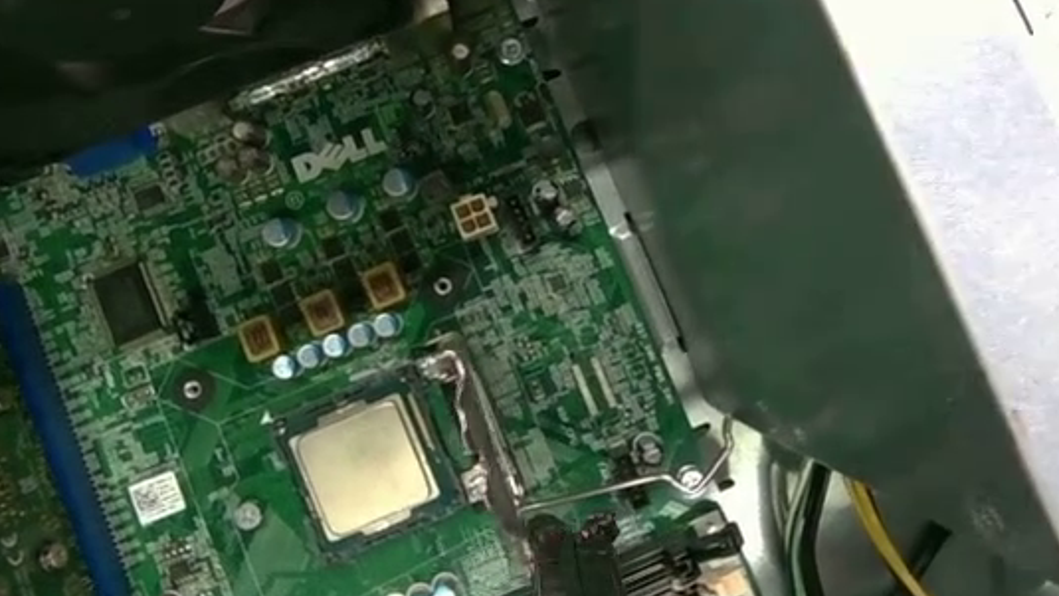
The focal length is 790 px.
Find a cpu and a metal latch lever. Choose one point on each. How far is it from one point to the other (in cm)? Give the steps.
Cpu: at (363, 466), depth ≈ 21.2 cm
Metal latch lever: at (652, 480), depth ≈ 22.0 cm
Gap across the image ≈ 8.0 cm
Depth gap = 22.0 - 21.2 = 0.8 cm
Total distance = sqrt(gap across the image^2 + depth gap^2) = sqrt(8.0^2 + 0.8^2) = 8.0 cm
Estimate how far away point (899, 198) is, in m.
0.087
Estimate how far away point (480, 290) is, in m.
0.223
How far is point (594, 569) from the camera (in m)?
0.133
